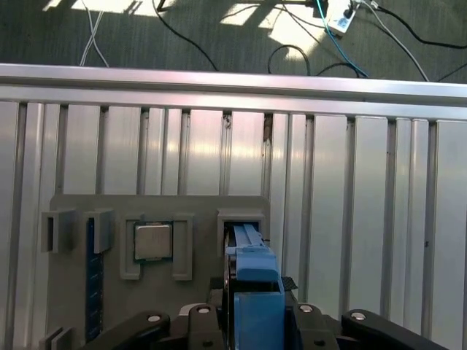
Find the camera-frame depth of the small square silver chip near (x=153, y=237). 25.9 centimetres
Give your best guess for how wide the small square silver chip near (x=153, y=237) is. 3.3 centimetres
